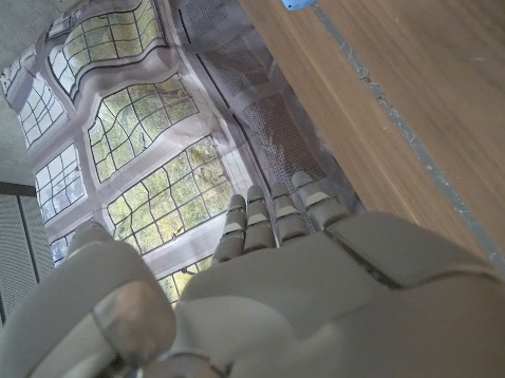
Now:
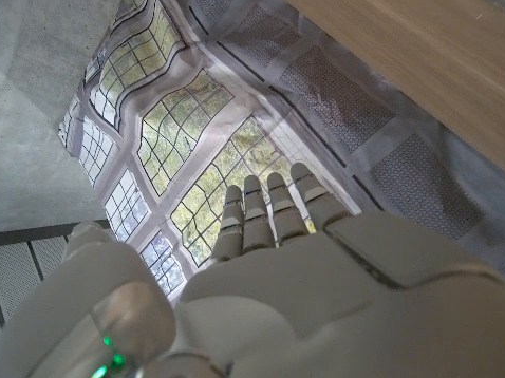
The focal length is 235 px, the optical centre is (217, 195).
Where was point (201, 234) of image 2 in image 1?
[134, 233]
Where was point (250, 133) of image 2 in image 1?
[205, 151]
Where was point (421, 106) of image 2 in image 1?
[345, 175]
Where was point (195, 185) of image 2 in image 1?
[141, 183]
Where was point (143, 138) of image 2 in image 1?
[98, 119]
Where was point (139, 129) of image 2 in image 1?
[96, 108]
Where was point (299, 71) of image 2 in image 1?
[260, 110]
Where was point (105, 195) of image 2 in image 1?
[39, 163]
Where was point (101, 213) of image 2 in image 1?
[31, 179]
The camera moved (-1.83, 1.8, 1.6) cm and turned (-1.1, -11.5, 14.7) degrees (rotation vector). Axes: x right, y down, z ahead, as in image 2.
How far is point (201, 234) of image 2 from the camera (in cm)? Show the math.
In image 1: (134, 233)
Lens distortion: small
With the camera's turn undone = (134, 233) rotated by (1.1, 11.5, -14.7) degrees = (195, 240)
Shift in x = 195 − 201 = -6 px, too small to triangulate
Depth ≈ 61.0 cm
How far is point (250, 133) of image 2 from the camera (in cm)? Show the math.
In image 1: (205, 151)
Lens distortion: small, but non-square pixels can throw off triangulation
Depth ≈ 51.2 cm
